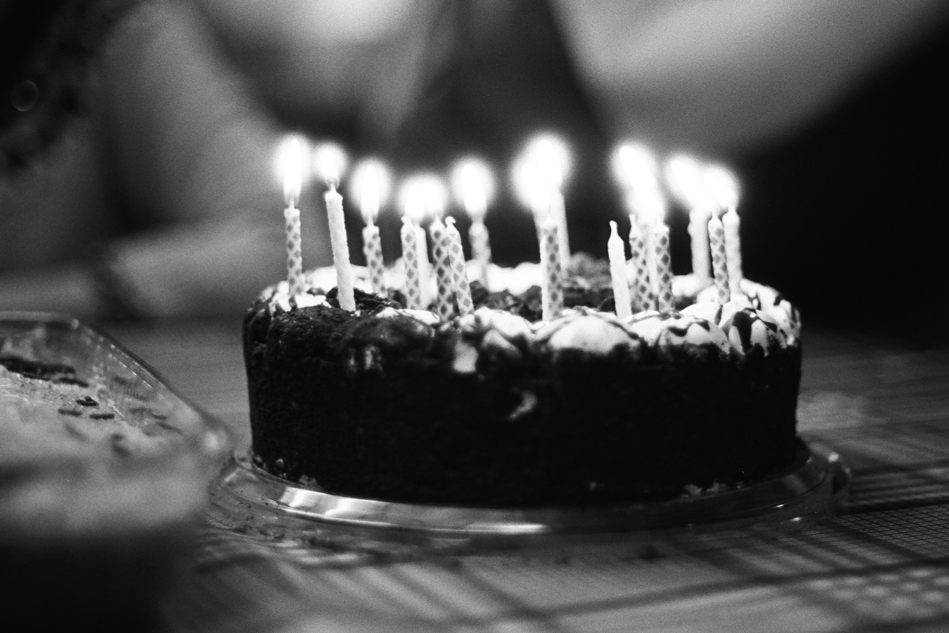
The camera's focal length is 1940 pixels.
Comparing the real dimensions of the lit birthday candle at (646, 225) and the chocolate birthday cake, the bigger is the chocolate birthday cake.
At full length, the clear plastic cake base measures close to 245 mm.
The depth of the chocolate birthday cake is 740 mm.
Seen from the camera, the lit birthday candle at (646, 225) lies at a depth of 817 mm.
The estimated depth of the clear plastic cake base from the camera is 734 mm.
